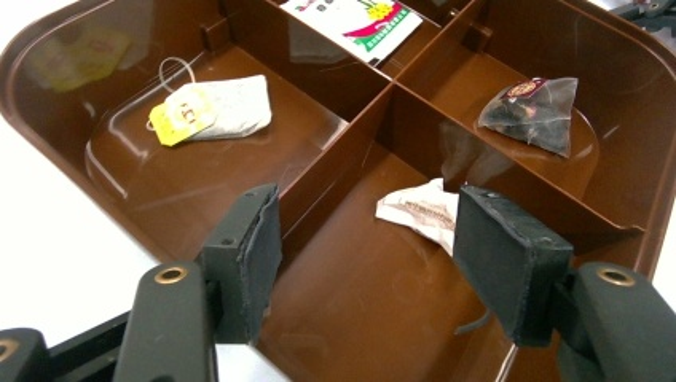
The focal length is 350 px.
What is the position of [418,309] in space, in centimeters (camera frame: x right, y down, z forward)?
(4.0, 5.8, 16.6)

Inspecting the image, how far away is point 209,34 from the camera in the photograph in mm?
210

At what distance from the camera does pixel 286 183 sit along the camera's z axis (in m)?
0.187

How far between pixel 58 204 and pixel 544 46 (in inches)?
11.77

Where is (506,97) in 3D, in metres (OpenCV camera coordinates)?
(0.100, -0.055, 0.203)

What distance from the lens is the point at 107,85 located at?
0.179m

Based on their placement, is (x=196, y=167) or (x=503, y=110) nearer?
(x=196, y=167)

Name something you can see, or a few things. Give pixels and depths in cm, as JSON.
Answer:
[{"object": "white sachet", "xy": [423, 215], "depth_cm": 17.2}]

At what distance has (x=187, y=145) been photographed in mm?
189

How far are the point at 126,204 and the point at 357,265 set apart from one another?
0.119 metres

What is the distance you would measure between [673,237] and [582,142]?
7.6cm

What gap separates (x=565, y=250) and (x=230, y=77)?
203mm

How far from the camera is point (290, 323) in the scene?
15.7 centimetres

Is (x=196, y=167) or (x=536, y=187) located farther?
(x=196, y=167)

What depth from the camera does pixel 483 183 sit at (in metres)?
0.175

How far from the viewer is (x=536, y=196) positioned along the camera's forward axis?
0.524 feet

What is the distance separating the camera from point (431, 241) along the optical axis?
18.2 centimetres

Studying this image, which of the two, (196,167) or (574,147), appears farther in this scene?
(574,147)
